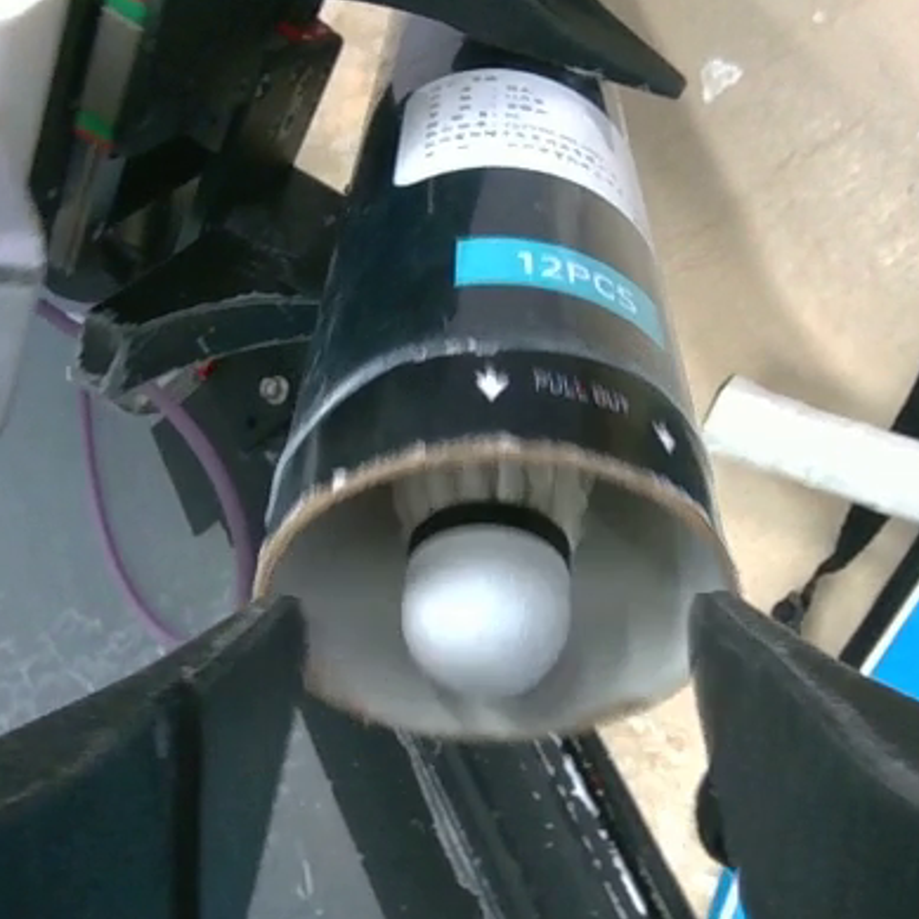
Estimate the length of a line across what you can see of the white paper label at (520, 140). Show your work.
Real span ≈ 4.6 cm
Endpoints: (406, 117), (632, 163)
Span in pixels = √((632 − 406)² + (163 − 117)²) = 231 px
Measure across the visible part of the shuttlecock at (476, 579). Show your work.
Real span ≈ 2.2 cm
Endpoints: (407, 579), (570, 579)
Span in pixels = 570 − 407 = 163 px
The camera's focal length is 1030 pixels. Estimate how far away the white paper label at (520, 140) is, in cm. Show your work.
Distance from the camera = focal length × real span / span in pixels = 1030 × 4.6 / 231 = 20.5 cm
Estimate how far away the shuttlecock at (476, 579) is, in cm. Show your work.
Distance from the camera = focal length × real span / span in pixels = 1030 × 2.2 / 163 = 13.9 cm
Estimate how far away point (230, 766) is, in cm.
12.0
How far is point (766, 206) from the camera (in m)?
0.391
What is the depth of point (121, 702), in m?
0.100
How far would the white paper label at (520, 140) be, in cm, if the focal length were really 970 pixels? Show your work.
Distance from the camera = focal length × real span / span in pixels = 970 × 4.6 / 231 = 19.3 cm
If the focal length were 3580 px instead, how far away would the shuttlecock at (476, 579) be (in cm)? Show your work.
Distance from the camera = focal length × real span / span in pixels = 3580 × 2.2 / 163 = 48.3 cm
